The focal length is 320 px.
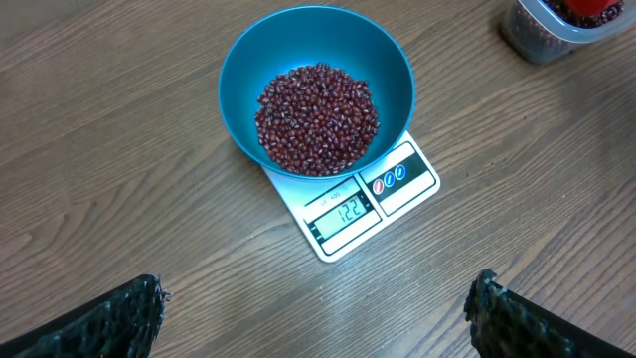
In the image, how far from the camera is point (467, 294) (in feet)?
1.067

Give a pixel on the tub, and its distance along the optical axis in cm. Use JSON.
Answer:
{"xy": [552, 24], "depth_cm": 33.8}

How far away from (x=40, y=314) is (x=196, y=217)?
0.569 ft

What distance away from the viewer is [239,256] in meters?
0.333

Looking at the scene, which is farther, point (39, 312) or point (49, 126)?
point (49, 126)

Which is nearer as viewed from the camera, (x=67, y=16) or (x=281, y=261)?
(x=281, y=261)

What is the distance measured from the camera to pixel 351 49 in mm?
328

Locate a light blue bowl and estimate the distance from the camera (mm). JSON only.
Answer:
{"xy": [298, 42], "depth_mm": 328}

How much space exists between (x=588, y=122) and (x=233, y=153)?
423 millimetres

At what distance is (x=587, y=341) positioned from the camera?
6.0 cm

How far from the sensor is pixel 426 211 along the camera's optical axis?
34.9 centimetres

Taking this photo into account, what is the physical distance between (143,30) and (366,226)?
0.374 metres

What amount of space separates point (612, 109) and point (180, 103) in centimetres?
52.2

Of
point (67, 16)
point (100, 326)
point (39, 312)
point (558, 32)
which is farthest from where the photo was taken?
point (67, 16)

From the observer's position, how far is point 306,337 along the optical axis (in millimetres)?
312

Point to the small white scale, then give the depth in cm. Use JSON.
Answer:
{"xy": [370, 203], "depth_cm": 33.3}

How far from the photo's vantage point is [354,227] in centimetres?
32.8

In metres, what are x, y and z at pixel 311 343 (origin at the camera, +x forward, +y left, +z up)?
(0.311, 0.008, -0.158)

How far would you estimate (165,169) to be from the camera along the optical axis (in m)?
0.359

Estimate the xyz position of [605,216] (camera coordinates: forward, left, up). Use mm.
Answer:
(351, -315, -40)
